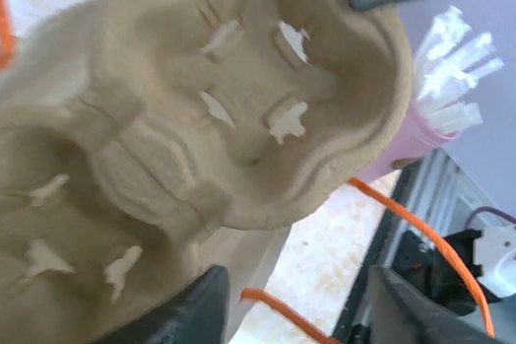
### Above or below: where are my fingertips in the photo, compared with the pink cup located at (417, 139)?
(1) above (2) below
2

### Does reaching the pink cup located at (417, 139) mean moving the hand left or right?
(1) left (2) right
2

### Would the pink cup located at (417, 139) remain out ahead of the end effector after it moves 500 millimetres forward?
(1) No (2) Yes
1

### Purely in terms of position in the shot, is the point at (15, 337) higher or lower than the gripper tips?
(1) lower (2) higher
1

